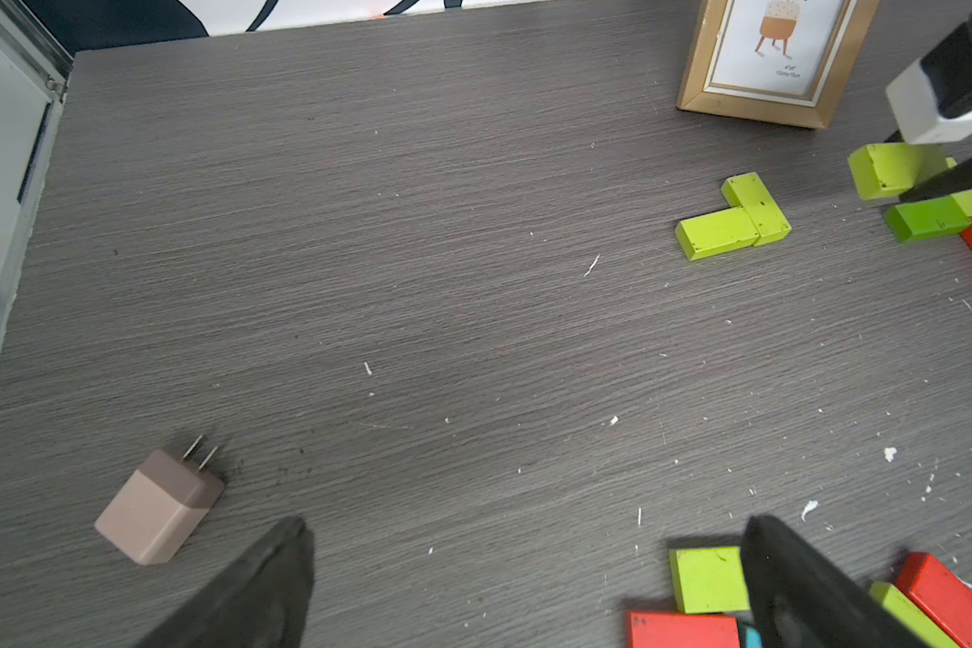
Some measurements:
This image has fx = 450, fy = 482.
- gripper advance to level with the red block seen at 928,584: 10 centimeters.
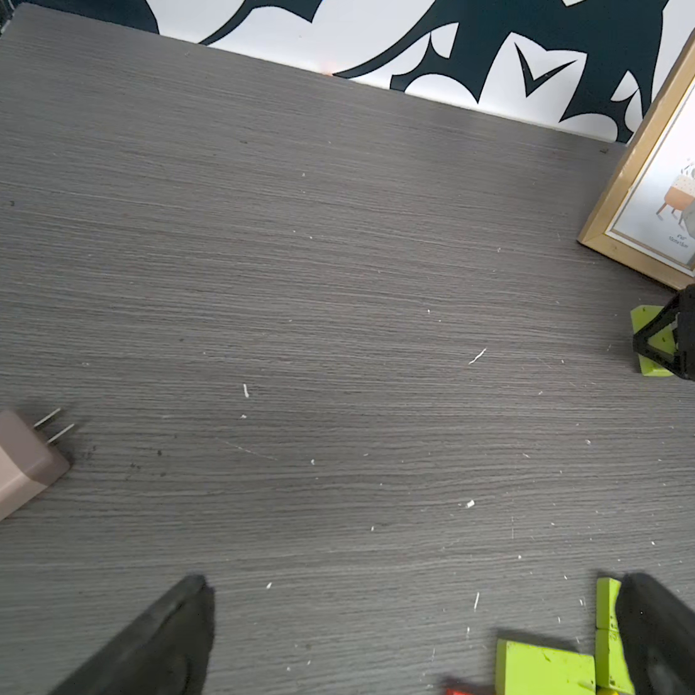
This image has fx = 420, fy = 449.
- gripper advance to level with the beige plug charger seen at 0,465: 11 centimeters.
